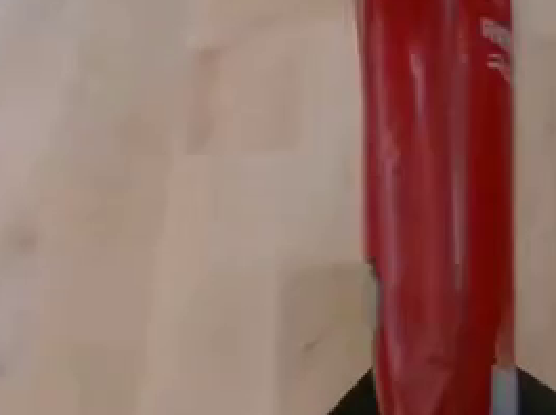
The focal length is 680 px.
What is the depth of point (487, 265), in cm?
6.9
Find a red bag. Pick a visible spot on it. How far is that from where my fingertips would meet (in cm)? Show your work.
Where the fingertips would meet: at (443, 389), depth ~ 11.0 cm
Red bag: at (433, 3), depth ~ 7.3 cm
Ahead = object depth - fingertip depth = 7.3 - 11.0 = -3.7 cm
Right of the fingertips ~ -0.4 cm
Down from the fingertips ~ -4.8 cm
Straight-line distance = sqrt(ahead**2 + right**2 + down**2) = sqrt((-3.7)**2 + (-0.4)**2 + (-4.8)**2) = 6.1 cm
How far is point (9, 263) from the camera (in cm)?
24.4
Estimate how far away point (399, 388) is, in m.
0.068
